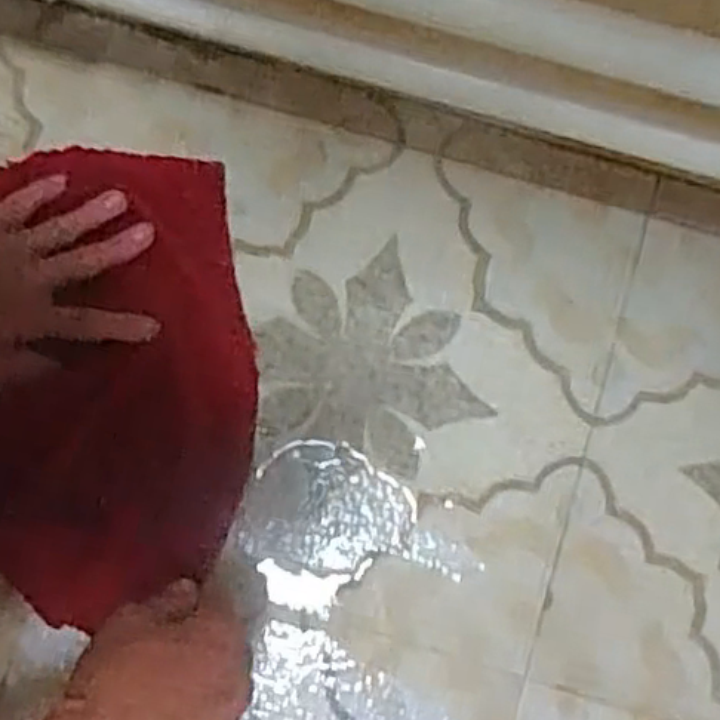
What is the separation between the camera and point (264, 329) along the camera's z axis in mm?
604

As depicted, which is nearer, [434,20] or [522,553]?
[434,20]

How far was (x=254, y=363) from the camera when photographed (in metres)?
0.599

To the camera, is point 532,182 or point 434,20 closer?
point 434,20

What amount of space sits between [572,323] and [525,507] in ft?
0.388

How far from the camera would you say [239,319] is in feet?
1.981

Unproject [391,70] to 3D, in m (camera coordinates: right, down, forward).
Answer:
(0.015, -0.143, 0.486)

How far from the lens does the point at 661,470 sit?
601 mm

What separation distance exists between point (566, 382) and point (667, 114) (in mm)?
190

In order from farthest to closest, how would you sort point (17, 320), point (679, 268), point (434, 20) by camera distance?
point (679, 268) > point (17, 320) > point (434, 20)

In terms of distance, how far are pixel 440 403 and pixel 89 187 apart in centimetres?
25.7

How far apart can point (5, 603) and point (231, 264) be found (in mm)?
249

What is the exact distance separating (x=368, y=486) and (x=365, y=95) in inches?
9.82

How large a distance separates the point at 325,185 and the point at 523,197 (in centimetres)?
12.6

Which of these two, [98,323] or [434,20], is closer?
[434,20]

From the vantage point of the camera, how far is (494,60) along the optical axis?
46.4 cm

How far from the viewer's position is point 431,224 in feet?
2.041

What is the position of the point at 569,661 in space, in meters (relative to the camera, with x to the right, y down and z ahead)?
(0.125, 0.180, 0.582)

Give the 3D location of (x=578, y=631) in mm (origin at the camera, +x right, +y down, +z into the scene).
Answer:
(131, 163, 585)

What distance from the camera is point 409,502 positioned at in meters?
0.592

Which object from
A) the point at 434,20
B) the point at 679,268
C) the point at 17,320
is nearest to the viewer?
the point at 434,20

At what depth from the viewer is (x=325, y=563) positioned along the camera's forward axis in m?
0.586

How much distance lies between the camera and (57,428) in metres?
0.574
